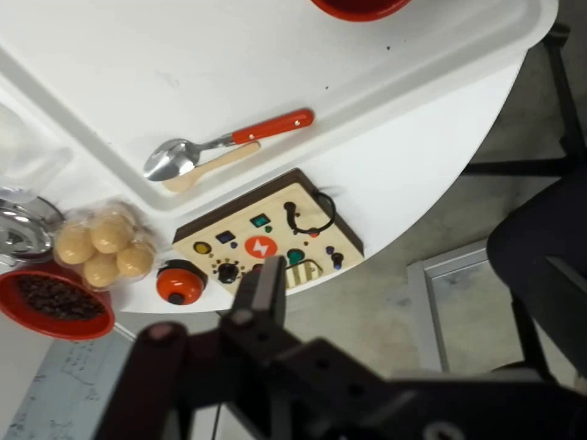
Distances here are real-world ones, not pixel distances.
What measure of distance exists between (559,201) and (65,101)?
2.622 feet

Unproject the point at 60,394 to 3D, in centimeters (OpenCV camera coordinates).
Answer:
(-79.9, 60.2, 159.4)

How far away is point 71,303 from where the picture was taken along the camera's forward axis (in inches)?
25.45

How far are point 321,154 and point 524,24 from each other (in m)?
0.211

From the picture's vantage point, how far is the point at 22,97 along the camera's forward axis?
44.2 cm

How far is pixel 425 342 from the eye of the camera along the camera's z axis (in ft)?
4.575

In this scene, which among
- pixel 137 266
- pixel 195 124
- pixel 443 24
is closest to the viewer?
pixel 443 24

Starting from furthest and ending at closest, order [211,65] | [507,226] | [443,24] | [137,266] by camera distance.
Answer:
[507,226]
[137,266]
[211,65]
[443,24]

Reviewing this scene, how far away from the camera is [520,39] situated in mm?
343

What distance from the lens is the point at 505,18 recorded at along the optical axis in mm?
351

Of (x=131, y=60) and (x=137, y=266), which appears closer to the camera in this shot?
(x=131, y=60)

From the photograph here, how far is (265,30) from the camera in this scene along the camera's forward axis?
0.386 m

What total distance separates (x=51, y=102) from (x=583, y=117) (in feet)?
4.006

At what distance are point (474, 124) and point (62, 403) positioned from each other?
66.06 inches

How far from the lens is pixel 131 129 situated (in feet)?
1.551

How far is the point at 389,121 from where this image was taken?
0.413m

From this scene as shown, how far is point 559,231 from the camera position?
30.96 inches

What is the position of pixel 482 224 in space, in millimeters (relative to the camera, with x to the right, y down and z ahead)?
(619, 15, 1435)

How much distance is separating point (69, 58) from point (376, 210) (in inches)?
13.35

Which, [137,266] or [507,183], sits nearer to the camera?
[137,266]

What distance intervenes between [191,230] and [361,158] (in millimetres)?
208

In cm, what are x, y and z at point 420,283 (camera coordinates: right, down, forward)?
(43.6, 21.8, 151.9)

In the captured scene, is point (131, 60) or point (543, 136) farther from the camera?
point (543, 136)
